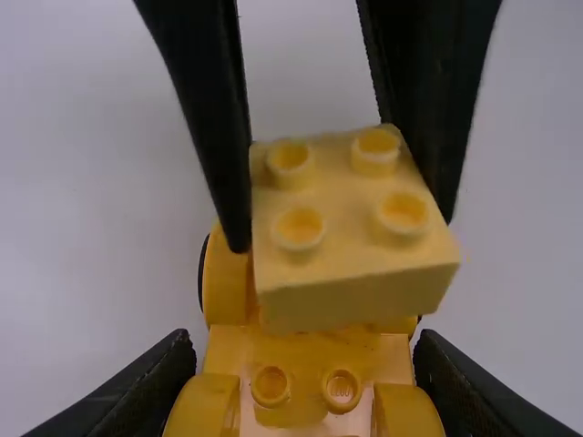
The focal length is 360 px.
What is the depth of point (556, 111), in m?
0.18
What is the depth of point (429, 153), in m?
0.07
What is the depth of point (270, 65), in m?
0.21
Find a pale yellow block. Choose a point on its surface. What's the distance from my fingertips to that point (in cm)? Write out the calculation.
Where the fingertips would meet: pixel (301, 351), depth ~ 9.5 cm
Pale yellow block: pixel (359, 277), depth ~ 5.7 cm
Ahead = object depth - fingertip depth = 5.7 - 9.5 = -3.8 cm
Right of the fingertips ~ 0.9 cm
Down from the fingertips ~ -2.6 cm
Distance = sqrt(ahead**2 + right**2 + down**2) = sqrt((-3.8)**2 + 0.9**2 + (-2.6)**2) = 4.7 cm
